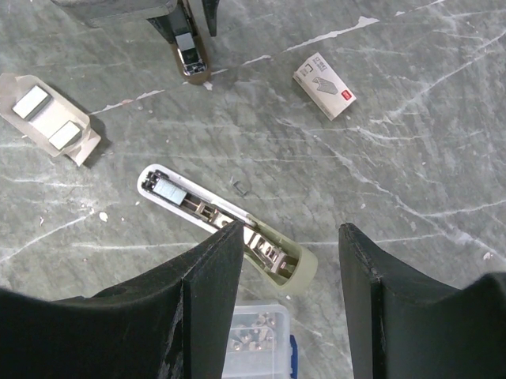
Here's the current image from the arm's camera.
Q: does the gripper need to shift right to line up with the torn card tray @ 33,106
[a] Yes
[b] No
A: [b] No
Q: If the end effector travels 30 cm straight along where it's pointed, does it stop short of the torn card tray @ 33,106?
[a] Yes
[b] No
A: [b] No
